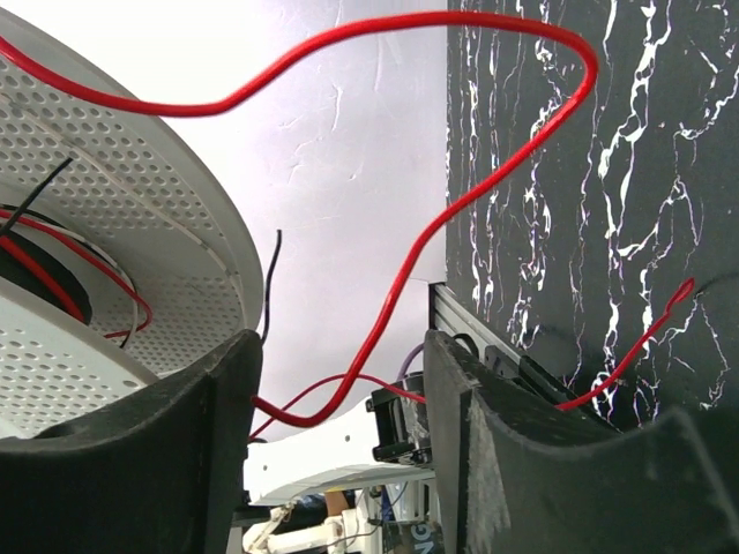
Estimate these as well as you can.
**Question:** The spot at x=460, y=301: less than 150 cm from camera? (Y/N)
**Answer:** Y.

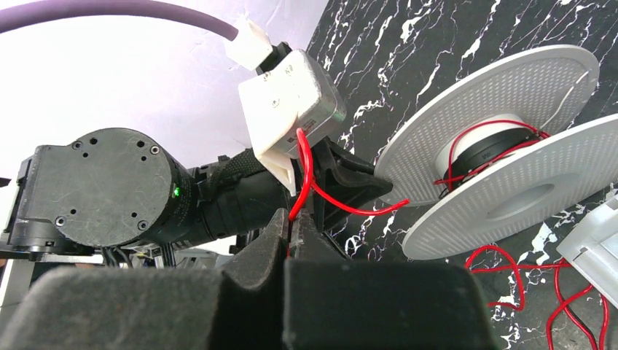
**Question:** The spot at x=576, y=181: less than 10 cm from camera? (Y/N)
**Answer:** N.

